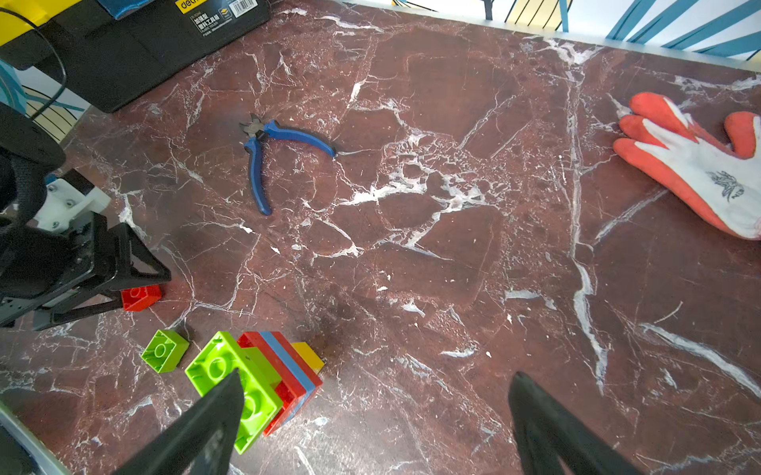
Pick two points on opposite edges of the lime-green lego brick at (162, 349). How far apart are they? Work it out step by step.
Actual size ≈ 4.1 cm
Edges: (150, 341), (179, 360)
Size in the image = sqrt((179 - 150)^2 + (360 - 341)^2) = 35 px
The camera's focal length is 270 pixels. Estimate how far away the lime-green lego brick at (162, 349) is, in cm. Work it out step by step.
Depth = focal length * actual size / size in the image = 270 * 4.1 / 35 = 31.6 cm
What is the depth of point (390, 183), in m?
0.344
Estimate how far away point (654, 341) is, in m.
0.252
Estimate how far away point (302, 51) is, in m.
0.441
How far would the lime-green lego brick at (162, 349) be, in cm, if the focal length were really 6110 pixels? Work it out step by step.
Depth = focal length * actual size / size in the image = 6110 * 4.1 / 35 = 715.7 cm
